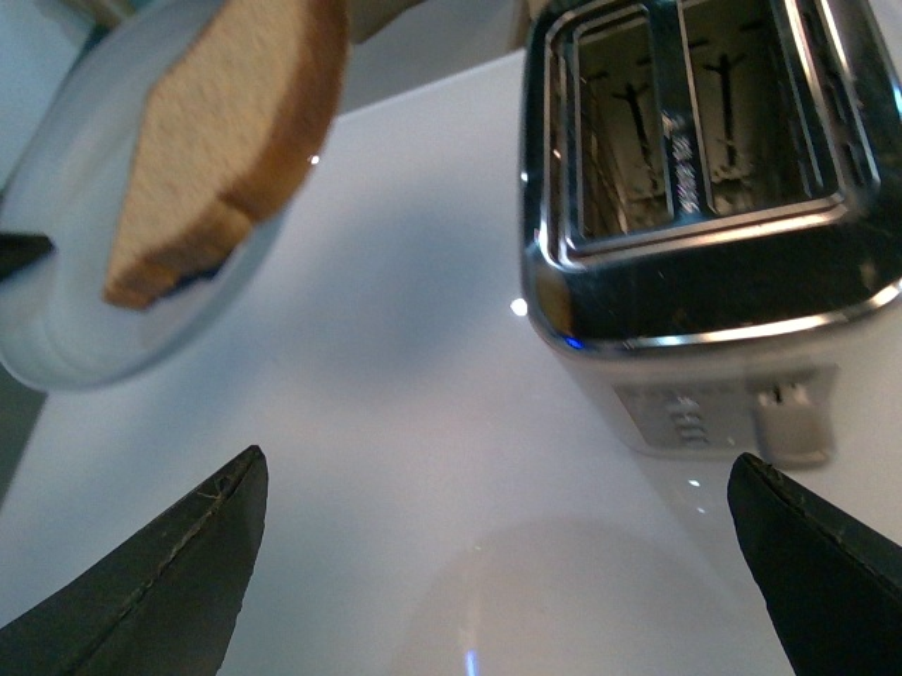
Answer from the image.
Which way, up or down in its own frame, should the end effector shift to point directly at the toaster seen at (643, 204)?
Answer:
down
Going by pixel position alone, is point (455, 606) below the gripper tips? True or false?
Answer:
true
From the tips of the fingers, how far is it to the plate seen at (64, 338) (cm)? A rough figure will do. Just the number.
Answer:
25
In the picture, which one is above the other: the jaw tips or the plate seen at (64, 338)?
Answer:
the plate seen at (64, 338)
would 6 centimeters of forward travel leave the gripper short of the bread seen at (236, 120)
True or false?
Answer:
true
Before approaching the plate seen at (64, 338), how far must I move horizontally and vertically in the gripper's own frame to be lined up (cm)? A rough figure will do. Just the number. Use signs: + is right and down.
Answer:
-19, 6
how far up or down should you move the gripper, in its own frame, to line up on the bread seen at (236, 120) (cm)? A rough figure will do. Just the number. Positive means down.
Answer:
-4
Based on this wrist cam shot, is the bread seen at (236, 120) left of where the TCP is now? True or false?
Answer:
true
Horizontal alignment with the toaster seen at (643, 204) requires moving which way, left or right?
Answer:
right
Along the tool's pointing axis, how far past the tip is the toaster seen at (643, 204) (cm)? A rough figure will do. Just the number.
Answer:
31
